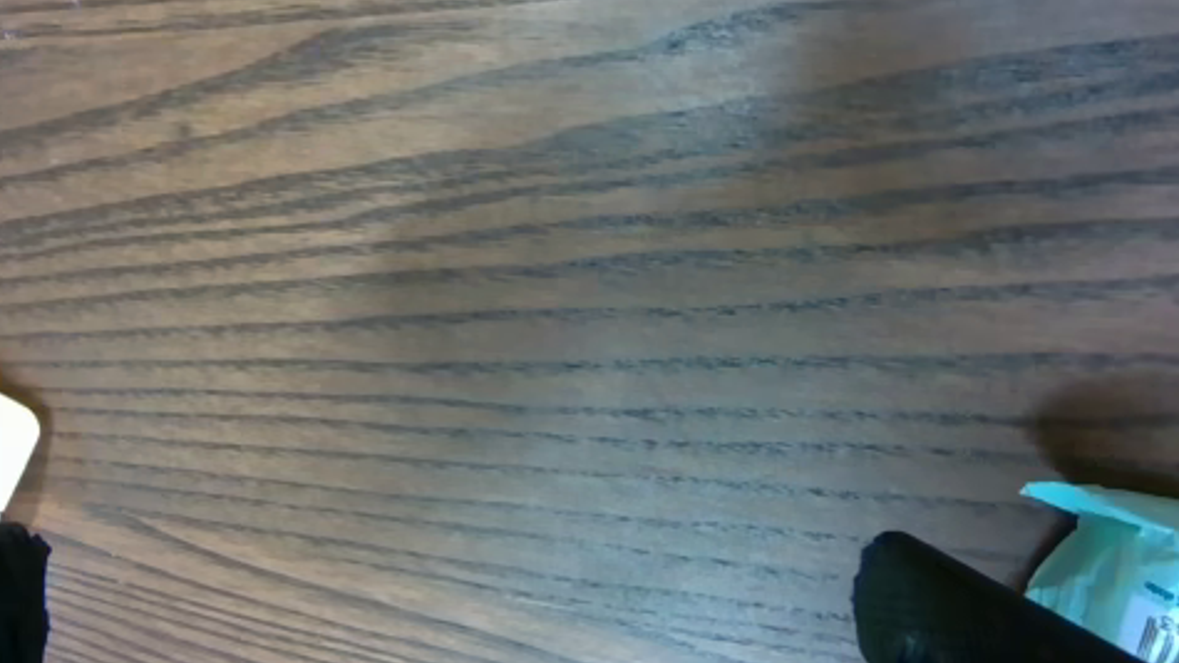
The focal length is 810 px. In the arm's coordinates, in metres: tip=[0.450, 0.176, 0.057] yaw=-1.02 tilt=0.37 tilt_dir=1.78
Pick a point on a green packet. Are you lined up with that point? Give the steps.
Green packet: at (1155, 577)
Going straight down, the gripper lands at: (587, 366)
Offset right in the picture ≈ 0.084 m
Offset up in the picture ≈ -0.009 m
Picture right, in the arm's axes = (cos(yaw), sin(yaw)) = (cos(-1.02), sin(-1.02)) = (0.523, -0.852)
Picture up, in the arm's axes = (-sin(yaw), cos(yaw)) = (0.852, 0.523)
Move = offset right × picture right + offset up × picture up = 0.084 × (0.523, -0.852) + (-0.009) × (0.852, 0.523) = (0.036, -0.076) m
New position = tip + move = (0.450, 0.176) + (0.036, -0.076) = (0.486, 0.100) m
Length of the move = √(0.036² + (-0.076)²) = 0.084 m
Lined up (within 0.02 m)? 0.084 ≥ 0.02, so no
